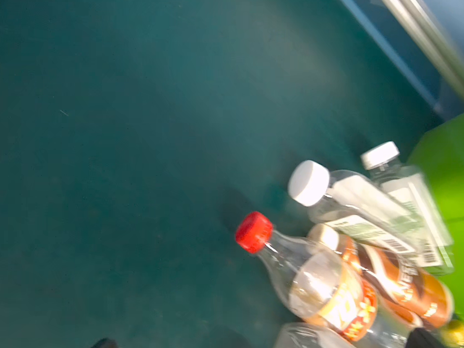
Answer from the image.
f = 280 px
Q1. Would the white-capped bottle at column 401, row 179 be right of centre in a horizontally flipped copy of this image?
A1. no

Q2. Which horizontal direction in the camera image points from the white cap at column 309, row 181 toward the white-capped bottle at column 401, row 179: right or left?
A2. right

